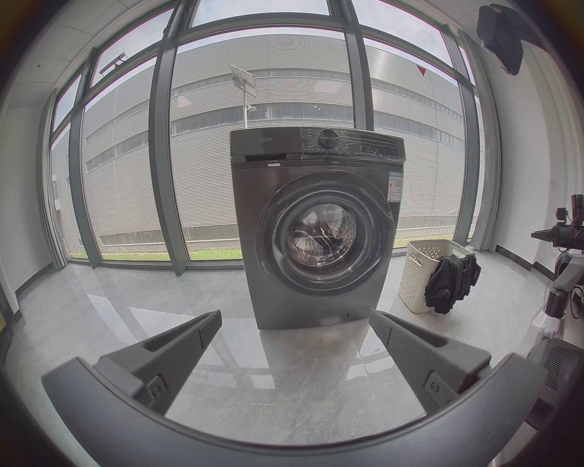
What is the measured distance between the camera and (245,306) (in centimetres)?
85.2

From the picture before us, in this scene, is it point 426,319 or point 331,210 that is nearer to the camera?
point 331,210

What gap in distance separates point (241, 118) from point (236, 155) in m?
0.791

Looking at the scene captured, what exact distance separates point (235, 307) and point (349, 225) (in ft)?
2.506

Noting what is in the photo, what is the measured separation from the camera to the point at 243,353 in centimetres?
56.9

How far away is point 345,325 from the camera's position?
69.5 centimetres

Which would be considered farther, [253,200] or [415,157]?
[415,157]

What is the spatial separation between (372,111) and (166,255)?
2030 millimetres

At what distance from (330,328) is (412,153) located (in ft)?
4.846

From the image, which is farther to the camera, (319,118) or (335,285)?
(319,118)

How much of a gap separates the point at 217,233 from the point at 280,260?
2.848 feet

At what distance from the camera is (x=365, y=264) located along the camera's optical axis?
0.586m

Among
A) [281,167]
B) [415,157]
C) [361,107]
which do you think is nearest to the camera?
[281,167]

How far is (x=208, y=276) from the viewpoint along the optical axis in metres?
1.137

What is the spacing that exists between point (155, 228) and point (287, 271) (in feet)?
4.404

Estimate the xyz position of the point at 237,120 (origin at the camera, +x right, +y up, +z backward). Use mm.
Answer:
(-382, 788, -928)

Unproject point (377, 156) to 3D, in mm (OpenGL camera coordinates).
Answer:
(275, 246, -438)

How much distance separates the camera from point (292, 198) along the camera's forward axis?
0.481 meters

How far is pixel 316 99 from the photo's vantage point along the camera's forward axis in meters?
0.902

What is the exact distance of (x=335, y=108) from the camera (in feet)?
3.043

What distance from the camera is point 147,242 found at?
1.173 m

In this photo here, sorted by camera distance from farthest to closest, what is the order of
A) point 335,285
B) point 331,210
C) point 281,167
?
point 335,285 > point 331,210 > point 281,167

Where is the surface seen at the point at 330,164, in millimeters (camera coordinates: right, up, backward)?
(116, 209, -446)
